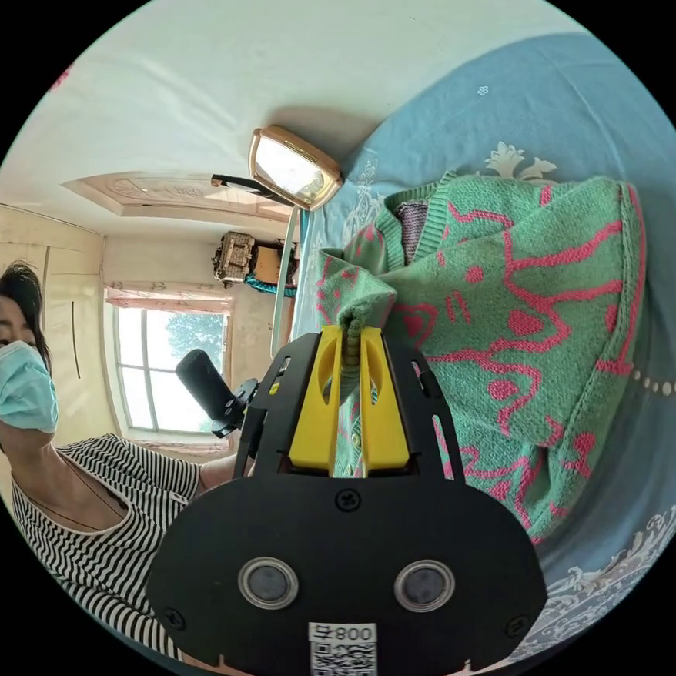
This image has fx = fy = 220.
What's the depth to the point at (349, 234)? 521mm from the camera.
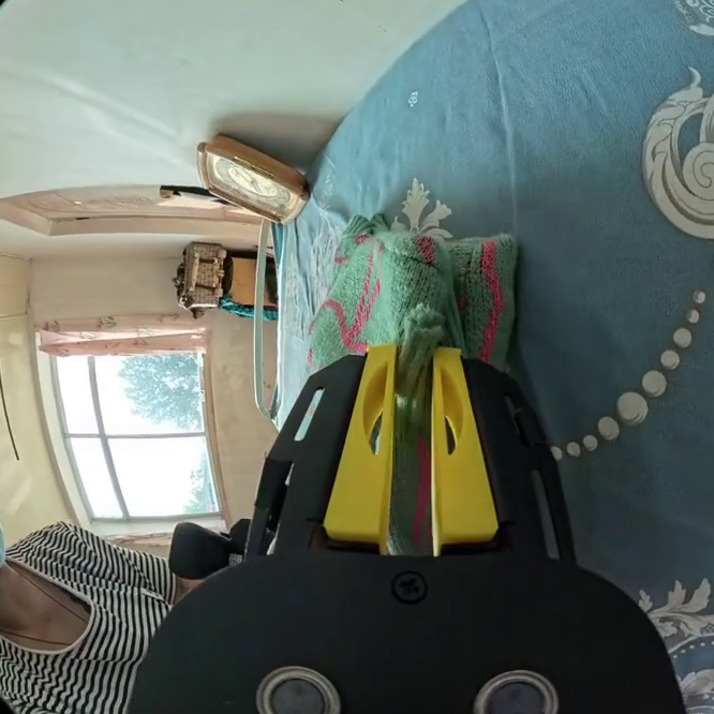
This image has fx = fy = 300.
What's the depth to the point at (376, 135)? 382mm from the camera.
